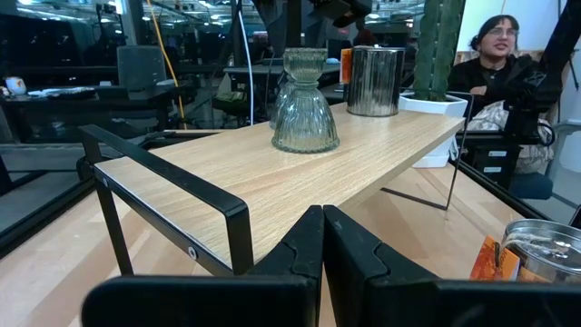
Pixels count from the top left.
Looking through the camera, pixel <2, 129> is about 2.2 metres away.
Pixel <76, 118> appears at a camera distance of 1.7 metres.
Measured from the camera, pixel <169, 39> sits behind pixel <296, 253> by 2.5 metres.
